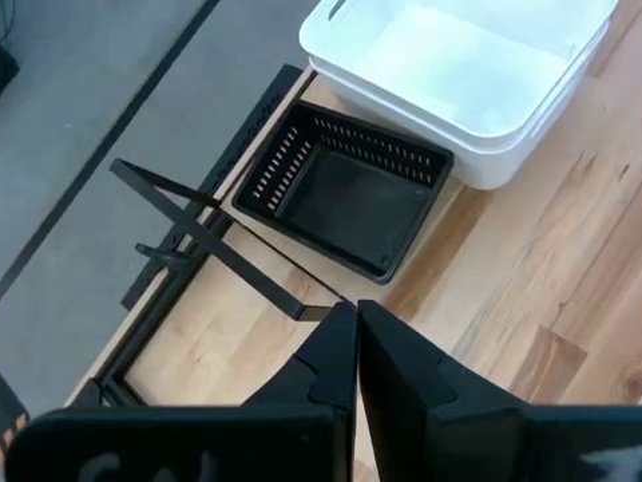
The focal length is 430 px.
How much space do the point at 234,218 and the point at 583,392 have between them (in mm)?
368

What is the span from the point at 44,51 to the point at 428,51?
8.093 feet

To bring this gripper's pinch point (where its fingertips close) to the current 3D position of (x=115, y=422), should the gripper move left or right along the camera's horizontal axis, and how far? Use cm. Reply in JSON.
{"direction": "left", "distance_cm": 2.5}

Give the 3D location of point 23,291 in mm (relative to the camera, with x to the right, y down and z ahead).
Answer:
(-1233, 208, 1753)

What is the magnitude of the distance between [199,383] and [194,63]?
65.85 inches

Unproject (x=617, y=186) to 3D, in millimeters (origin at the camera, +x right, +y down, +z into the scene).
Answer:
(264, -48, 389)

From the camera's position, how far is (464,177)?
0.376m

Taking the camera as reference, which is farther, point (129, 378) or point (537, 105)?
point (129, 378)

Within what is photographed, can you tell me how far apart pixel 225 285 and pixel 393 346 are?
1.374 feet

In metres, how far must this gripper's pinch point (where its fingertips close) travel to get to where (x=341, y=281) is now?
0.318

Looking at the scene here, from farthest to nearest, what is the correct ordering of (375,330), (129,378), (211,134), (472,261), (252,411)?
(211,134) > (129,378) > (472,261) > (375,330) > (252,411)

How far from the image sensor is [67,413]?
1.39 inches

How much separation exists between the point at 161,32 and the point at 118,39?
25.3 centimetres

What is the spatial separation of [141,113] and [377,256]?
5.656 ft

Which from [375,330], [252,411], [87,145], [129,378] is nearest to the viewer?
[252,411]

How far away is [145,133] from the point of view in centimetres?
178.0

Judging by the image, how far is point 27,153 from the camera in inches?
78.54

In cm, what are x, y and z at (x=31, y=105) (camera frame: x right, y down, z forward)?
(-142.9, -67.0, 209.6)

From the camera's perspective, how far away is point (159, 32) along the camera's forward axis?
6.380ft

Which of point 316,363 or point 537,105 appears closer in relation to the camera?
point 316,363

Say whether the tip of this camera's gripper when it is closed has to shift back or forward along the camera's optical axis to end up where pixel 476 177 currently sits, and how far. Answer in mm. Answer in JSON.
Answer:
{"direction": "forward", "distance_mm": 253}

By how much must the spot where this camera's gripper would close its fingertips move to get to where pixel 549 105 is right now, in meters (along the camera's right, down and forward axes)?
(0.153, -0.116, 0.198)

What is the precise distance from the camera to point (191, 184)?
5.295ft

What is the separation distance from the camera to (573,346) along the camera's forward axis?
1.189ft

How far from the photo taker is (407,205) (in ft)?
1.372

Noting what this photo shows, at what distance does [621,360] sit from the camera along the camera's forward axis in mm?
349

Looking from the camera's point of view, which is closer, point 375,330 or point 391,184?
point 375,330
